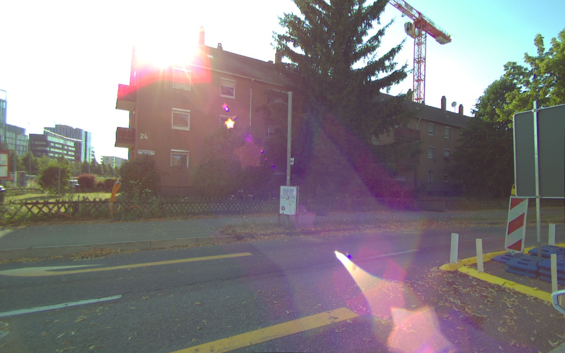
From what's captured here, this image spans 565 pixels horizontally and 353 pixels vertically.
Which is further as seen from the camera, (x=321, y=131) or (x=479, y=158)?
(x=479, y=158)

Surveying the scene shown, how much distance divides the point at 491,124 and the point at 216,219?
31329mm

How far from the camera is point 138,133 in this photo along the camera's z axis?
1901 centimetres

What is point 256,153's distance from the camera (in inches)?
690

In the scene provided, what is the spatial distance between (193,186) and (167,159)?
11.4 ft

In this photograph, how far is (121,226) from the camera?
303 inches

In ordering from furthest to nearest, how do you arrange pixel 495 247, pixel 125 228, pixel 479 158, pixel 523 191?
1. pixel 479 158
2. pixel 125 228
3. pixel 495 247
4. pixel 523 191

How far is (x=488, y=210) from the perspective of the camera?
16439 millimetres

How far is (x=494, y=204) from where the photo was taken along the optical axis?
18211mm

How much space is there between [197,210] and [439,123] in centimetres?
3588

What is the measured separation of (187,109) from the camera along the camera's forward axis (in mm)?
20710

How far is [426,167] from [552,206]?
15572 mm

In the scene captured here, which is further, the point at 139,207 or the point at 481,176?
the point at 481,176

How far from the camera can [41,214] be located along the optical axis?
28.0 ft

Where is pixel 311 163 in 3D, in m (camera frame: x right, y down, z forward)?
(1.53, -0.80, 16.60)

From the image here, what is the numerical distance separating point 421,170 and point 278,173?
20.1 meters

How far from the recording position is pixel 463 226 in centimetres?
1019

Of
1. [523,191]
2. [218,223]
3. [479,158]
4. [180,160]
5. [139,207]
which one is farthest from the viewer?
[479,158]

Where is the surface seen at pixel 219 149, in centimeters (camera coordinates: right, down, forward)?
(-385, -161, 1700)

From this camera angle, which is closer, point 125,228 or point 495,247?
point 495,247

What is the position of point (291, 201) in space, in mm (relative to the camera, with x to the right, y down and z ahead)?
(193, 640, 8605)

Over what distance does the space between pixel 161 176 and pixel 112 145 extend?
555 centimetres

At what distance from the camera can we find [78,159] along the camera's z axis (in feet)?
85.8
